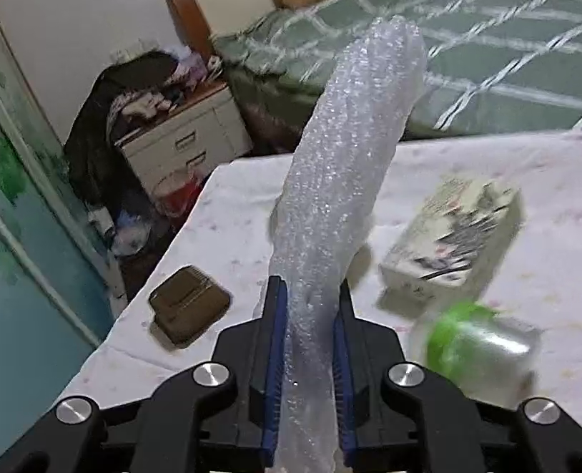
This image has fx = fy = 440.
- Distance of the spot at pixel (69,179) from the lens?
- 1940 millimetres
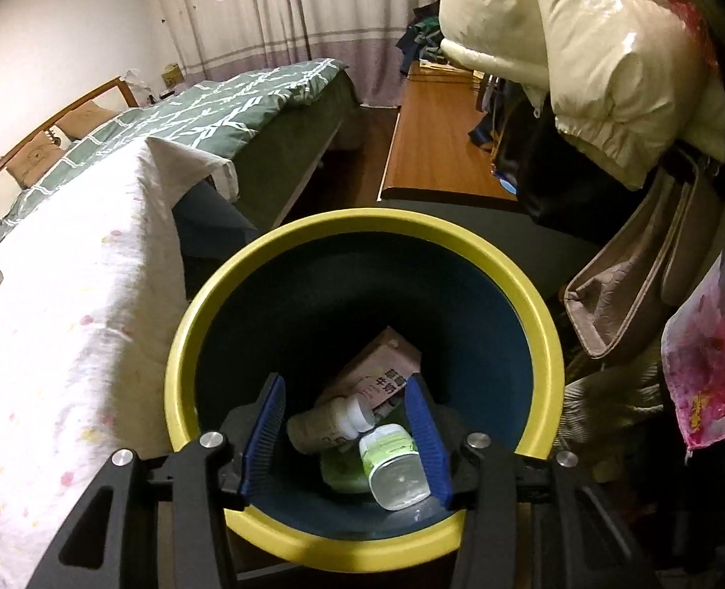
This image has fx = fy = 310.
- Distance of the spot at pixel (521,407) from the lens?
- 152 millimetres
